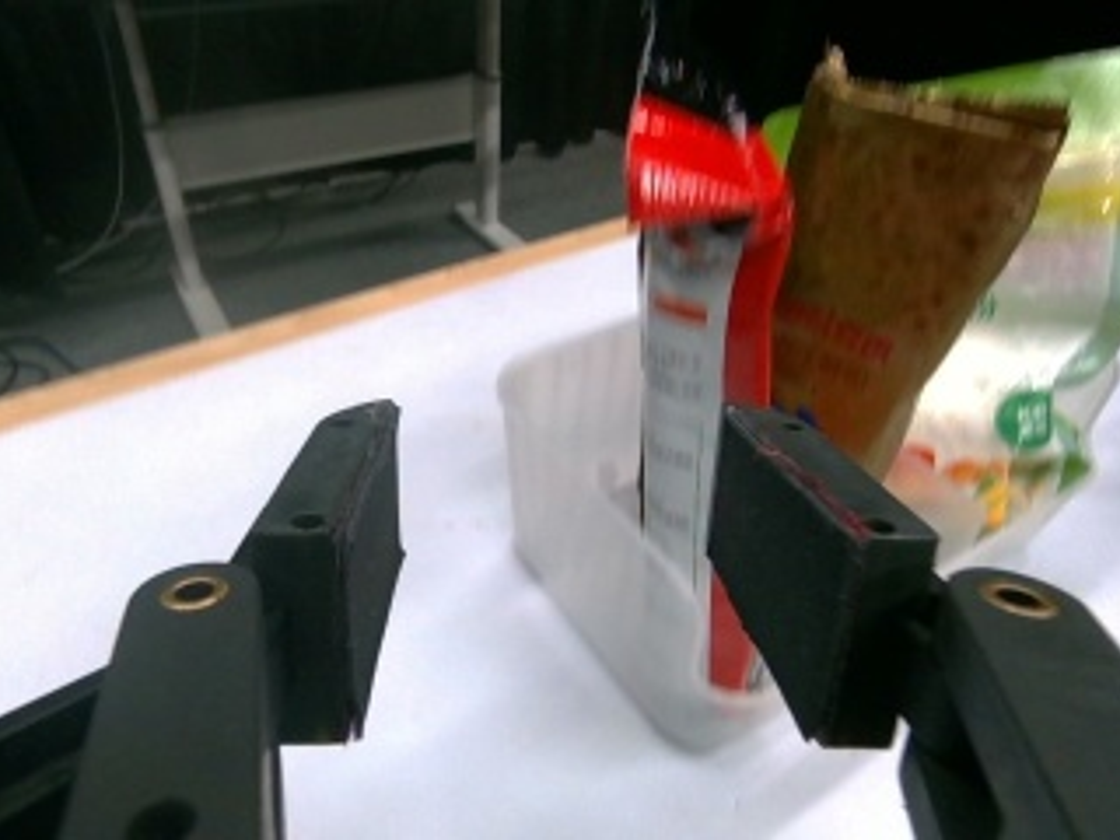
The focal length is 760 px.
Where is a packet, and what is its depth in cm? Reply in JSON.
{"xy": [708, 190], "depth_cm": 15.6}
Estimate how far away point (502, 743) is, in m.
0.276
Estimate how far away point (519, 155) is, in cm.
241.9
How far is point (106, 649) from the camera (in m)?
0.303
